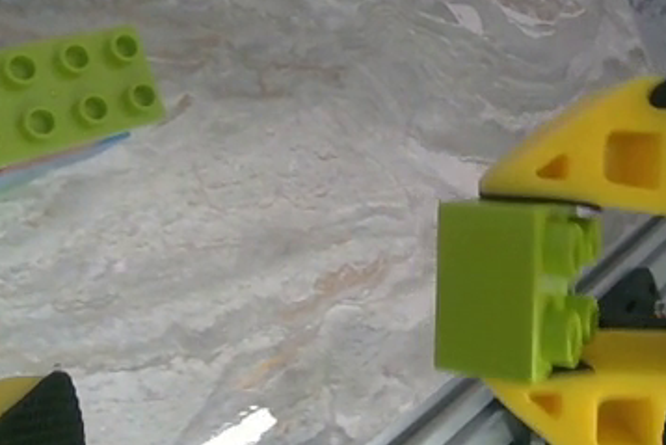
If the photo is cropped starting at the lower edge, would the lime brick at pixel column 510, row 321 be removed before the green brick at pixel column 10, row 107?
Yes.
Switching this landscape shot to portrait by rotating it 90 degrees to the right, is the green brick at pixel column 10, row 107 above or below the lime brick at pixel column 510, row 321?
Above.
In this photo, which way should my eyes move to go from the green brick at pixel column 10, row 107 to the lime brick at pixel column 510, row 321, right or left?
Right.
